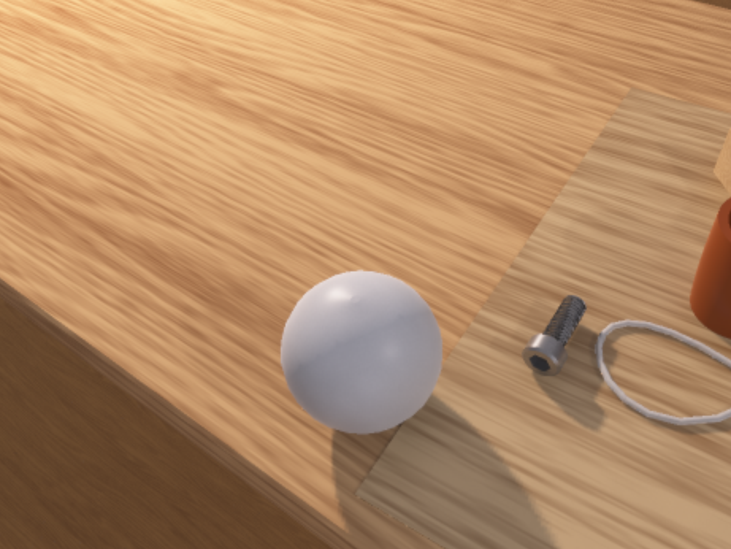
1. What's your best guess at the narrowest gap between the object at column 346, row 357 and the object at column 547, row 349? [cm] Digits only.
4
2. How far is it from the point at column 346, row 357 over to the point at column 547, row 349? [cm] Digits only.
10
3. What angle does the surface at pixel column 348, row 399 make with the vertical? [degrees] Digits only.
22
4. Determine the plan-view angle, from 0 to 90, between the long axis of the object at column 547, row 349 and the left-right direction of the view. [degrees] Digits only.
55
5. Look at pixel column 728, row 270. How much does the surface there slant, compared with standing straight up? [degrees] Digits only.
1
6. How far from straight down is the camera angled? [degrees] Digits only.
43
